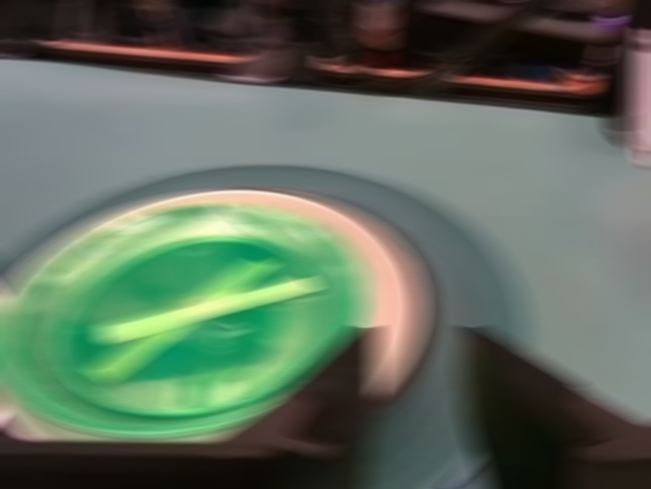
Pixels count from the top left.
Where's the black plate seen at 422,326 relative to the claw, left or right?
Right
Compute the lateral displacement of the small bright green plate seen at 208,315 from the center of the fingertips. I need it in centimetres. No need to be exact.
Left 9cm
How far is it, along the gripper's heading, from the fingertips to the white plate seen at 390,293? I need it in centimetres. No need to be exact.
13cm
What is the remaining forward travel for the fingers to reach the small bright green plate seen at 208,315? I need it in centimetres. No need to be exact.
11cm
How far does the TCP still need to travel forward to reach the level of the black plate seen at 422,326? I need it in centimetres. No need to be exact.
10cm
